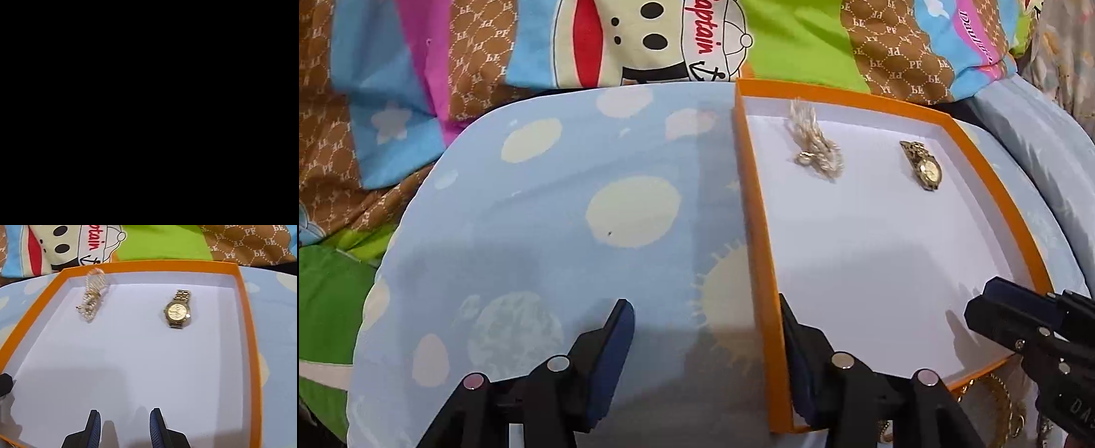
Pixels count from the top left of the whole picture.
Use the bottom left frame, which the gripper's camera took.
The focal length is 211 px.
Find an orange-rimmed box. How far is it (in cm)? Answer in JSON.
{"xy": [254, 375], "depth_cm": 12.3}
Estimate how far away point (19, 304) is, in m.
0.277
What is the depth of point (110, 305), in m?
0.220
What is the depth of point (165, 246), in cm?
29.9
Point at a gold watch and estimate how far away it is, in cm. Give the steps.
Position in the image: (177, 310)
Edges: (164, 309), (190, 309)
Apparent span = 190 - 164 = 26 px
Actual span ~ 2.3 cm
Distance = focal length * actual span / apparent span = 211 * 2.3 / 26 = 18.7 cm
